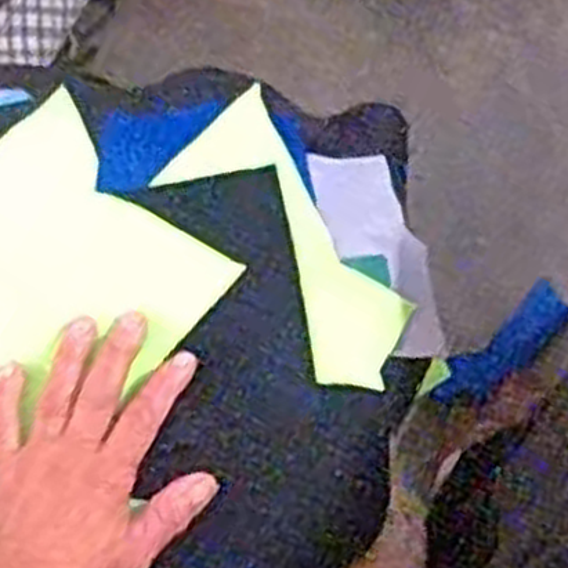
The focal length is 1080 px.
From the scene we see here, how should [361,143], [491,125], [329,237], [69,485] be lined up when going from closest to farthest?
[69,485]
[329,237]
[361,143]
[491,125]

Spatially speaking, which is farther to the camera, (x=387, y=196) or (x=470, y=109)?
(x=470, y=109)

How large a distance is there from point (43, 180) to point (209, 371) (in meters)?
0.147

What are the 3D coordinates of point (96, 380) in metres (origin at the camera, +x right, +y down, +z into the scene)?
(-0.095, 0.049, 0.554)

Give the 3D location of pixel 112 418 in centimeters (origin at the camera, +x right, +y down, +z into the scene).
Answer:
(-8.6, 6.7, 54.9)

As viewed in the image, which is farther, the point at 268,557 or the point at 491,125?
the point at 491,125

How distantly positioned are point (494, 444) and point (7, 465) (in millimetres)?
251

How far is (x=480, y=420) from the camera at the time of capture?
0.586 m

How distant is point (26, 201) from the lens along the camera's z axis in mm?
606

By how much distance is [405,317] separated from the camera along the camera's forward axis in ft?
2.008

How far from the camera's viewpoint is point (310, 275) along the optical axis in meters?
0.583

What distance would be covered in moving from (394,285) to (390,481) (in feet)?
0.367

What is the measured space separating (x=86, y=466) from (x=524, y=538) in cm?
22.3

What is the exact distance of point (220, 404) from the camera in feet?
1.837

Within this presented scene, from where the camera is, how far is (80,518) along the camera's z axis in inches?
20.40

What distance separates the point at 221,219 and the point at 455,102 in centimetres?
45.1

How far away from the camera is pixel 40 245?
596 millimetres

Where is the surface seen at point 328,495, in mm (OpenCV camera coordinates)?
(24, 111, 575)

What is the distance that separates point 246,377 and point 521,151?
0.496 meters

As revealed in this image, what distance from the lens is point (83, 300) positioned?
585 millimetres

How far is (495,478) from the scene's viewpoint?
57.2 centimetres

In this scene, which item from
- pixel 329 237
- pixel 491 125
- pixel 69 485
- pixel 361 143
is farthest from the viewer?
pixel 491 125

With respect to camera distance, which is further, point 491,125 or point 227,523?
point 491,125
